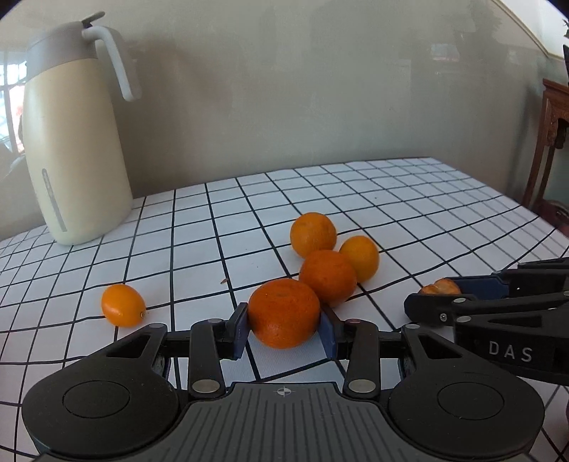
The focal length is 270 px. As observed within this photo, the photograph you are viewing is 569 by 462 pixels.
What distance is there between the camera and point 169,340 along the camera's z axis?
0.290 ft

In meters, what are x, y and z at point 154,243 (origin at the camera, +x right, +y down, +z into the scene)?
(-0.135, -0.002, 0.254)

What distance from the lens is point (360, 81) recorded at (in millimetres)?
404

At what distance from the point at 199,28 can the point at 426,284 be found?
0.44 m

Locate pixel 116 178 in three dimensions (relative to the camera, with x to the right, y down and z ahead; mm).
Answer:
(-204, -81, 271)

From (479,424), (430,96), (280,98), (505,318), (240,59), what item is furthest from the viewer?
(430,96)

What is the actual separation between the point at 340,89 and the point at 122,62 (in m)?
0.35

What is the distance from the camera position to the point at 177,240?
0.26 m

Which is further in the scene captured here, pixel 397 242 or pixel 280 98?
pixel 280 98

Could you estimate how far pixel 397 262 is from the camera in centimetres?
22.0

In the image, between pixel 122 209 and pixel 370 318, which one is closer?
pixel 370 318

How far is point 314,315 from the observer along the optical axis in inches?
5.26

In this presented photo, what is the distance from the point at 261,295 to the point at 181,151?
0.33 metres

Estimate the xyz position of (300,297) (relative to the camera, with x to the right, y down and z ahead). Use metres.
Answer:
(0.008, 0.027, 0.135)

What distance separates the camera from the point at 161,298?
191 mm

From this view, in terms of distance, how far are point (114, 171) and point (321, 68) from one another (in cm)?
35.7

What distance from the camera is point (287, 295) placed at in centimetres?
13.5

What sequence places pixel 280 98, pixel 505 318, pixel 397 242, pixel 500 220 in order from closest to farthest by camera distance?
pixel 505 318, pixel 397 242, pixel 500 220, pixel 280 98

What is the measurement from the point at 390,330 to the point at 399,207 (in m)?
0.19

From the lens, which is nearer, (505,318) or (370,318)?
(505,318)

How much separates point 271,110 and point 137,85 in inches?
8.77

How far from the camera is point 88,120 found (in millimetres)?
208

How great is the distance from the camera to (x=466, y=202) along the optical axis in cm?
32.4
